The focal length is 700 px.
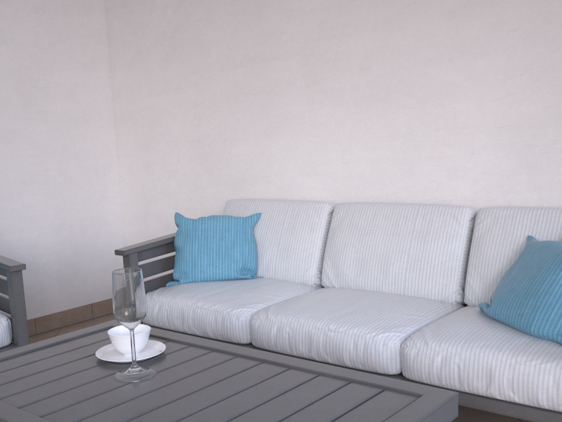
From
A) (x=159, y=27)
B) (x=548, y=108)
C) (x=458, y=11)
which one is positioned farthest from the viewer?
(x=159, y=27)

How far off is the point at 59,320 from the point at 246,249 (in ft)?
4.83

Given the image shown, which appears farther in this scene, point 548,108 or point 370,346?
point 548,108

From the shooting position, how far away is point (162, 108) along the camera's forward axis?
4.08 m

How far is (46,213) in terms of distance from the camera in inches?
157

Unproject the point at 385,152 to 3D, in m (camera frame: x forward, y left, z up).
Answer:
(3.20, -0.47, 0.27)

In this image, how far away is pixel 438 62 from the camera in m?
3.00

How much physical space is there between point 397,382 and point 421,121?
64.5 inches

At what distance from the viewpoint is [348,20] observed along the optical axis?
3.25m

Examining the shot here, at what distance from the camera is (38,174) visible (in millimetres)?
3948

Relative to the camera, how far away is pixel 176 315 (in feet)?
9.82

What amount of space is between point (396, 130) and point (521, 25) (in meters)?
0.67

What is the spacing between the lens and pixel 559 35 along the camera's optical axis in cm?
270

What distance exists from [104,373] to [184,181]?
2.28 metres

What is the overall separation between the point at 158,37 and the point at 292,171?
1210 millimetres

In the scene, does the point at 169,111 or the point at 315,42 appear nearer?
the point at 315,42

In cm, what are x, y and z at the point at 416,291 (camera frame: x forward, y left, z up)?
(282, -54, -32)

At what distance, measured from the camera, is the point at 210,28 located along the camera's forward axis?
12.4 feet

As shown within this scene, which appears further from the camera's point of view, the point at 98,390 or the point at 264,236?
the point at 264,236

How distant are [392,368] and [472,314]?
0.37m

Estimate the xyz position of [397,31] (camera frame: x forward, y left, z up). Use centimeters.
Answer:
(310, -51, 78)

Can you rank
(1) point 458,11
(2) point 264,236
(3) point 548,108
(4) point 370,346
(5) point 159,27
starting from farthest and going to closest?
(5) point 159,27
(2) point 264,236
(1) point 458,11
(3) point 548,108
(4) point 370,346

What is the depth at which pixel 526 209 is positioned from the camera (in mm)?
2651
